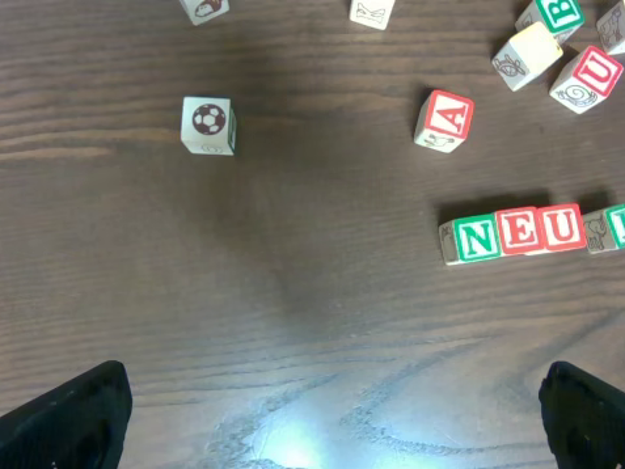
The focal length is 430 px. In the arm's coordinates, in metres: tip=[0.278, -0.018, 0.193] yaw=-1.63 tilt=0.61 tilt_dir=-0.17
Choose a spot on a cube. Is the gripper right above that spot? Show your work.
Cube: pixel (207, 126)
Spot straight below the gripper: (305, 330)
Error right in the picture ≈ -0.067 m
Error up in the picture ≈ 0.130 m
Picture right, in the arm's axes = (cos(yaw), sin(yaw)) = (cos(-1.63), sin(-1.63)) = (-0.059, -0.998)
Picture up, in the arm's axes = (-sin(yaw), cos(yaw)) = (0.998, -0.059)
Move = error right × picture right + error up × picture up = -0.067 × (-0.059, -0.998) + 0.130 × (0.998, -0.059) = (0.134, 0.059) m
Target = tip + move = (0.278, -0.018) + (0.134, 0.059) = (0.412, 0.041) m
Distance to move = √(0.134² + 0.059²) = 0.146 m
Lined up (within 0.02 m)? 0.146 ≥ 0.02, so no
